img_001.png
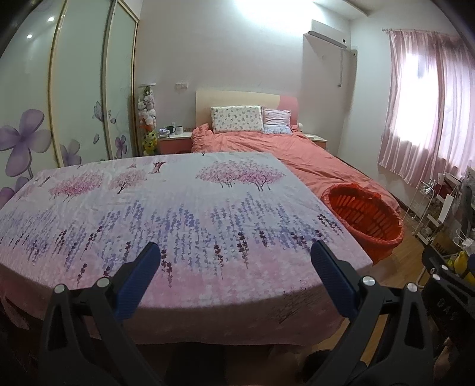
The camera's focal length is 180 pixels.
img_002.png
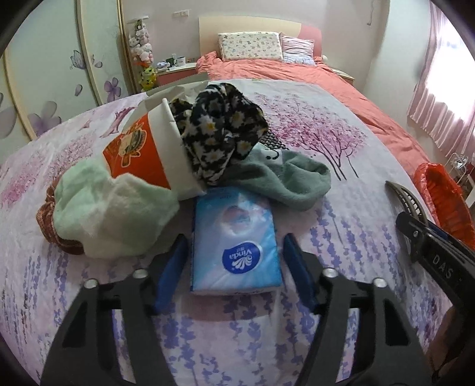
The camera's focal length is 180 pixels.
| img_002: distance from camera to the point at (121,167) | 0.10 metres |
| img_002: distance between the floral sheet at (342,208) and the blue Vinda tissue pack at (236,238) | 0.10 metres |
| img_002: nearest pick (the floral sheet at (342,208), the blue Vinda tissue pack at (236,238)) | the blue Vinda tissue pack |
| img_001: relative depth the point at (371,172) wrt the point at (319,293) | 2.08 metres |
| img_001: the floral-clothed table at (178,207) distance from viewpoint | 0.36 metres |
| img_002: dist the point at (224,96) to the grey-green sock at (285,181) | 0.07 metres |
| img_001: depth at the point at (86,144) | 1.05 metres |
